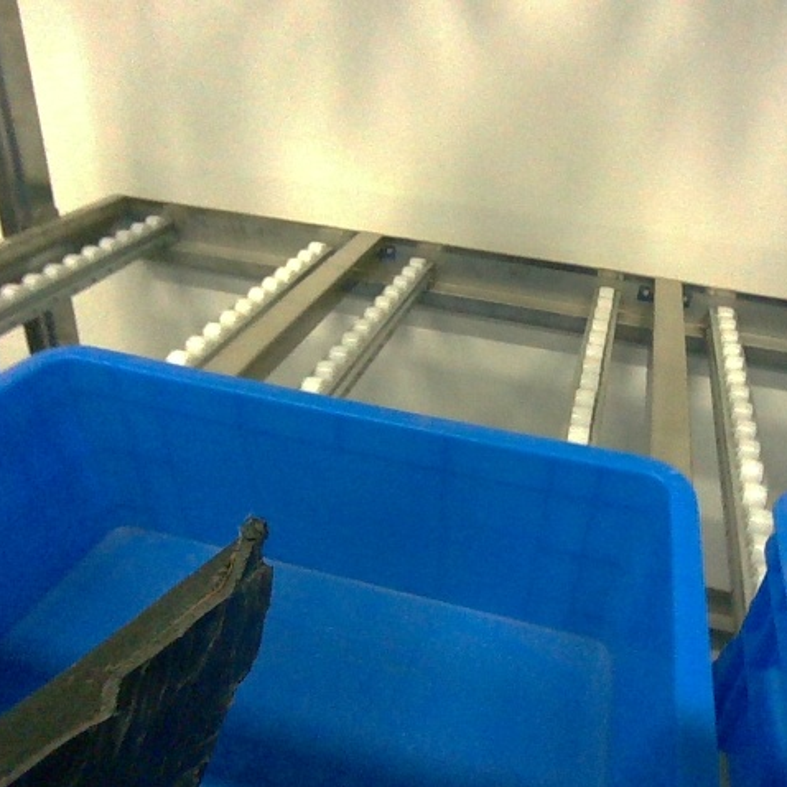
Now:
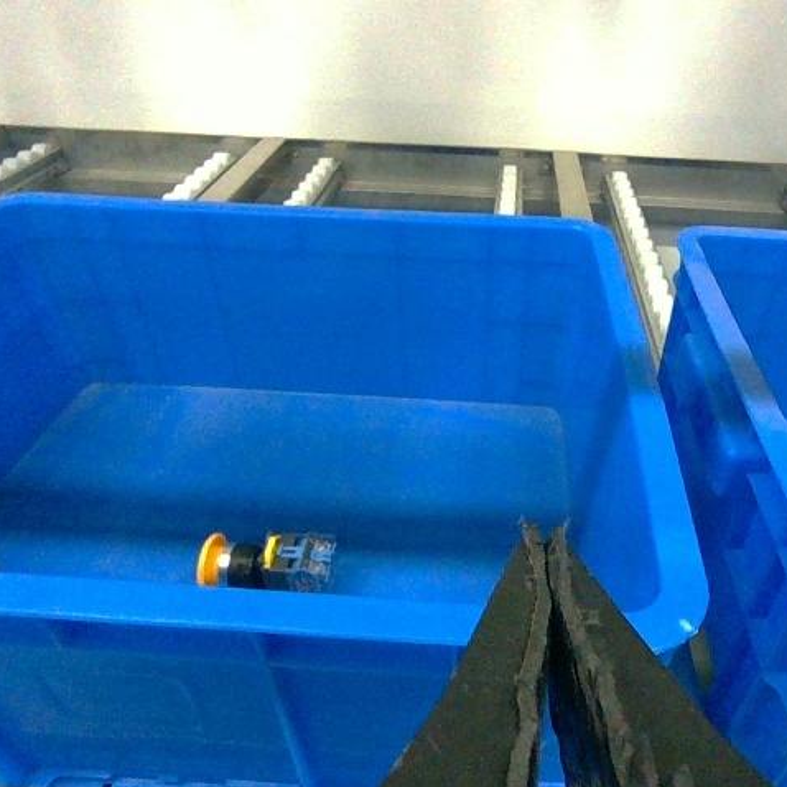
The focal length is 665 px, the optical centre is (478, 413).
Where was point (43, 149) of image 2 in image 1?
[156, 221]
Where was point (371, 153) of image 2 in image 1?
[464, 258]
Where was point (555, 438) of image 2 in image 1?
[600, 687]
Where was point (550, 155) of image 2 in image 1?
[652, 281]
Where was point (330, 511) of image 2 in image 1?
[325, 749]
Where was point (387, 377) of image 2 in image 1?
[421, 577]
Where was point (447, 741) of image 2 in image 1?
on the gripper
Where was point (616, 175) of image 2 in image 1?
[722, 311]
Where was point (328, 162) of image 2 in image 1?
[420, 263]
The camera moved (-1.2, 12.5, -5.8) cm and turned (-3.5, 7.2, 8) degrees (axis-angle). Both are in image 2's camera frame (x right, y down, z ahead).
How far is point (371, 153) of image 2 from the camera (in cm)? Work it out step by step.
Same point in image 1: (464, 258)
Lens distortion: small
Corrected for the turn = (464, 258) rotated by (3.5, -7.2, -8) degrees = (354, 222)
Shift in y = 222 - 153 = 69 px
Pixels from centre = 222 - 413 = -191 px
Depth = (focal length * move down - pixels from centre * move ahead) / shift = (665 * 12.5 - (-191) * (-5.8)) / 69 = (8312.5 - 1107.8) / 69 = 7204.7 / 69 = 104.4 cm
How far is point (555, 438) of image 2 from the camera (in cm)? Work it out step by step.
Same point in image 1: (600, 687)
Lens distortion: small
Corrected for the turn = (600, 687) rotated by (3.5, -7.2, -8) degrees = (546, 623)
Shift in y = 623 - 438 = 185 px
Pixels from centre = 623 - 413 = 210 px
Depth = (focal length * move down - pixels from centre * move ahead) / shift = (665 * 12.5 - 210 * (-5.8)) / 185 = (8312.5 - (-1218)) / 185 = 9530.5 / 185 = 51.5 cm
